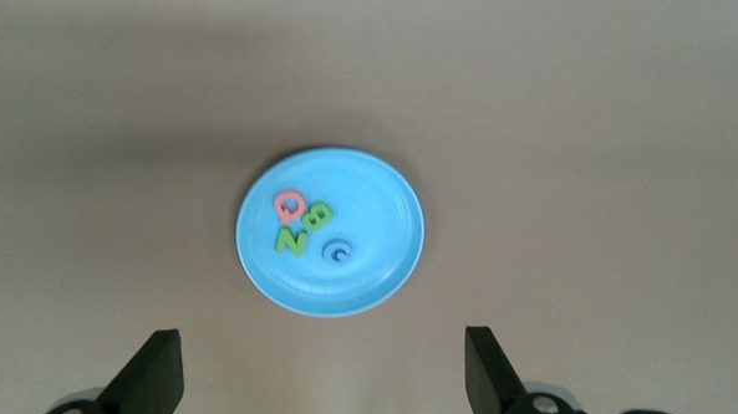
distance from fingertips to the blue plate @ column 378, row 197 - 14.0 inches
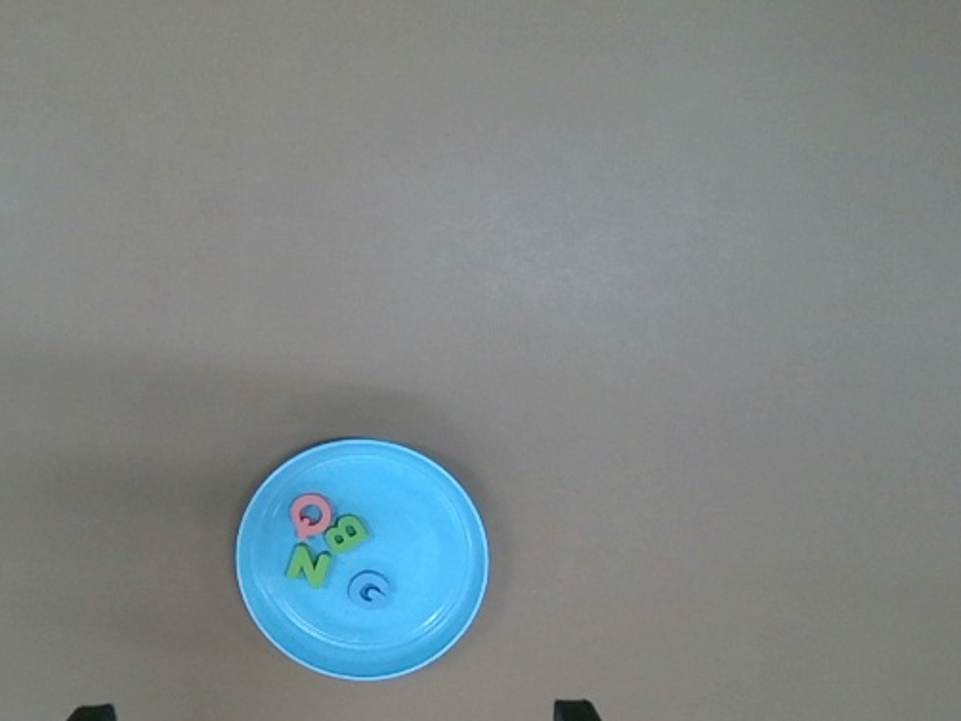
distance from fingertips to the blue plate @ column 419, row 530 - 16.9 inches
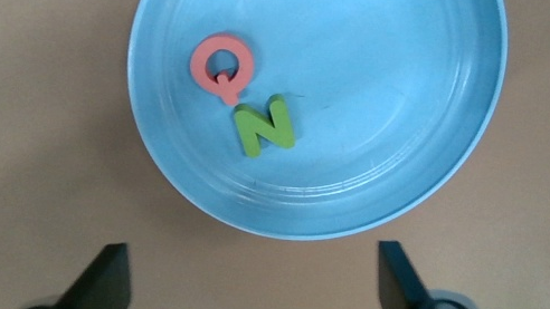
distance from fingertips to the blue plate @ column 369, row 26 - 5.2 inches
